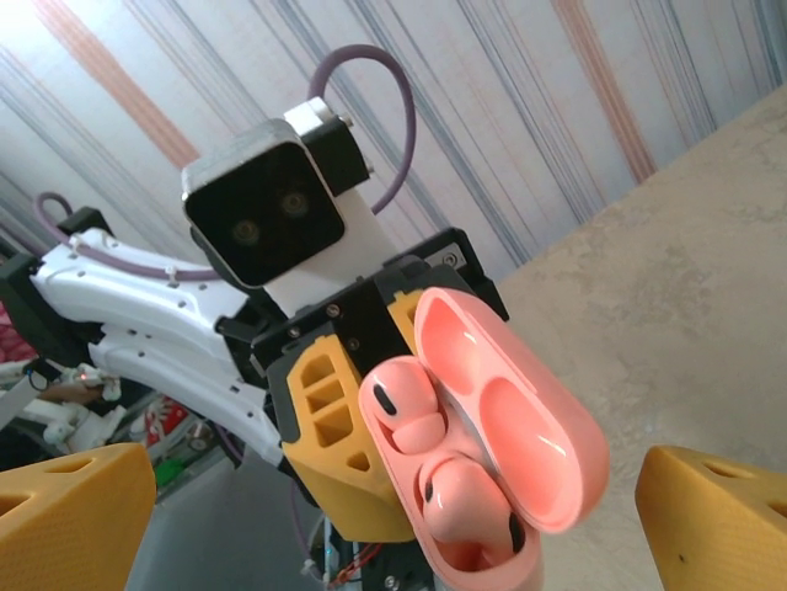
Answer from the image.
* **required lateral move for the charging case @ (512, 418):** right
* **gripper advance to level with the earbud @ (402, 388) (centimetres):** 2
